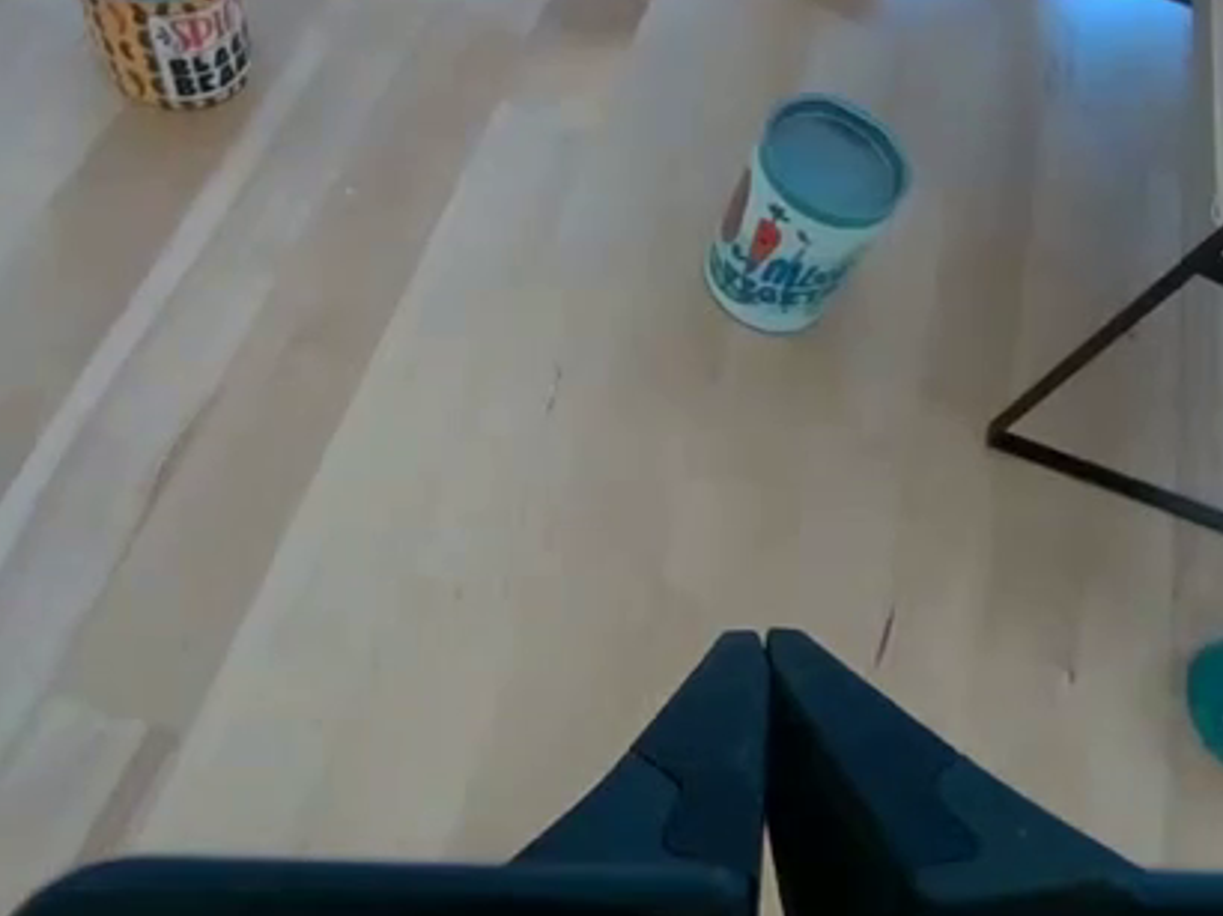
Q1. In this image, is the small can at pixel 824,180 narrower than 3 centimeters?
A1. No.

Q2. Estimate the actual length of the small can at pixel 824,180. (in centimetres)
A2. 10.2

